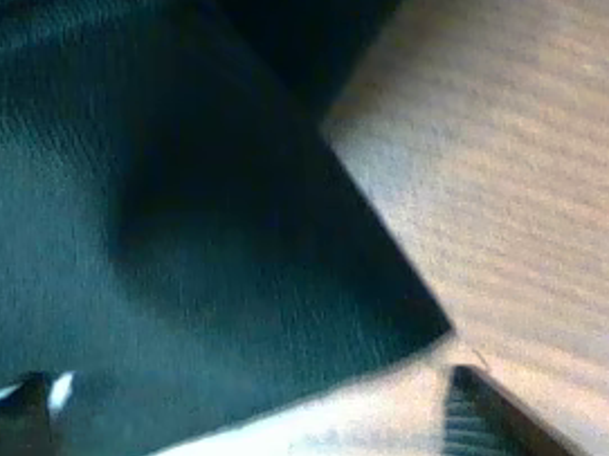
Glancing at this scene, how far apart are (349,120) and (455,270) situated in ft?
0.167

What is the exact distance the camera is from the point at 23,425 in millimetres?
80

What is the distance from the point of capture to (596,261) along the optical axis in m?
0.190

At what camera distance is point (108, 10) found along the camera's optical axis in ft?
0.387

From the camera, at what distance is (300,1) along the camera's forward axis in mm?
148

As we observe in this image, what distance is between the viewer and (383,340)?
0.114 m

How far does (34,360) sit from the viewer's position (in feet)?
0.455

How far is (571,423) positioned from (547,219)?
0.072 meters

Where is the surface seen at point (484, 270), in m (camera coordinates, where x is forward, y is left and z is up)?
(0.192, -0.045, -0.010)

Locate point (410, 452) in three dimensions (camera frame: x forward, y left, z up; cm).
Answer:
(23.0, -3.1, -6.7)

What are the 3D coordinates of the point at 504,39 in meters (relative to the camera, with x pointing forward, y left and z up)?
(0.157, -0.043, 0.041)

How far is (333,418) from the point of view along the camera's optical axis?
0.732ft

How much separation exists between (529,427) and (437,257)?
111mm

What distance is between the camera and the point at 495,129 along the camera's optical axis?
16.9 cm

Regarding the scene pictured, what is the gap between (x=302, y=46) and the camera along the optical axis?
154mm
